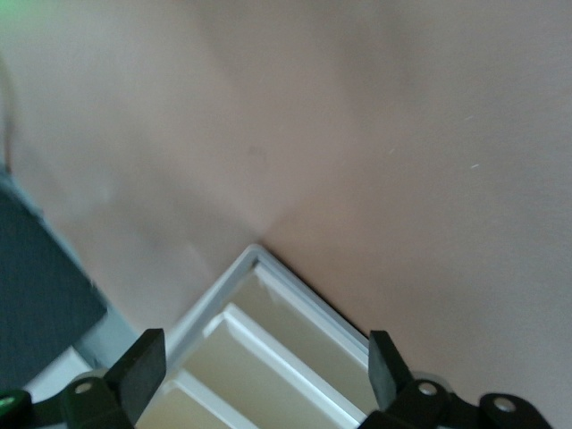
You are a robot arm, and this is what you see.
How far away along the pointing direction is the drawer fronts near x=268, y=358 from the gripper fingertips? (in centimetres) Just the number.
17
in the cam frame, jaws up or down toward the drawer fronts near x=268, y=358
down
